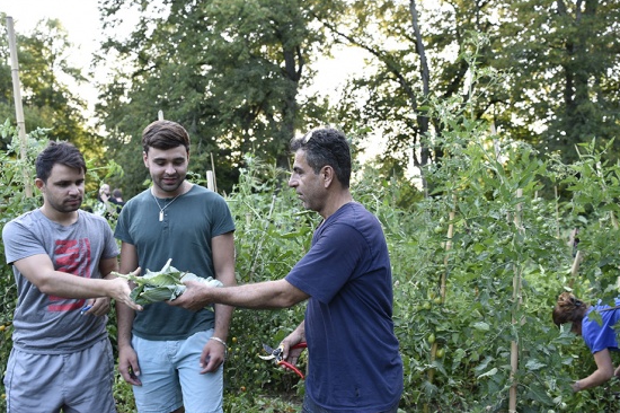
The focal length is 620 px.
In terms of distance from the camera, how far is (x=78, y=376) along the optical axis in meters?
2.93

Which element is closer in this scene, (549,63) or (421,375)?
(421,375)

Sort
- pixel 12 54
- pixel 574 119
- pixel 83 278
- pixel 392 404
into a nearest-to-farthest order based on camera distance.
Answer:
pixel 392 404
pixel 83 278
pixel 12 54
pixel 574 119

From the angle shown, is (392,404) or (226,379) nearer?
(392,404)

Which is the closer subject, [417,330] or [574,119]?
[417,330]

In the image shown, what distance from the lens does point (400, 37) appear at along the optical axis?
887 inches

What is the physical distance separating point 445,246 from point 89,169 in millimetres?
2245

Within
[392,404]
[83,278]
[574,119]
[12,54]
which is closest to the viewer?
[392,404]

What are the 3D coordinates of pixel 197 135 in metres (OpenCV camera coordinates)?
(-3.69, -2.32, 20.49)

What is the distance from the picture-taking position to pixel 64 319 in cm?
293

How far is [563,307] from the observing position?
11.2 ft

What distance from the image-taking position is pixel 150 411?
2787 mm

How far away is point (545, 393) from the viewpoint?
2.75 metres

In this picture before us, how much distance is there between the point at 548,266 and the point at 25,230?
2.50 meters

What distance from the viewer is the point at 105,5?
76.0ft

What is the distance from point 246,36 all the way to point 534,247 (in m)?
19.4

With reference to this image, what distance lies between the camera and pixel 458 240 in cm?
290

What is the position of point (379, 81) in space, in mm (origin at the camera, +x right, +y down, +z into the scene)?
(2557, -4592, 22971)

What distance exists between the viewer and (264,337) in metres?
3.35

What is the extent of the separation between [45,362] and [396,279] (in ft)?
5.73

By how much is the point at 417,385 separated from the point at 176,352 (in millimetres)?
1322

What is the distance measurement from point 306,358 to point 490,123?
5.57 feet

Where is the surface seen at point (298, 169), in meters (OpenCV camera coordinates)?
(-0.04, -0.14, 2.31)
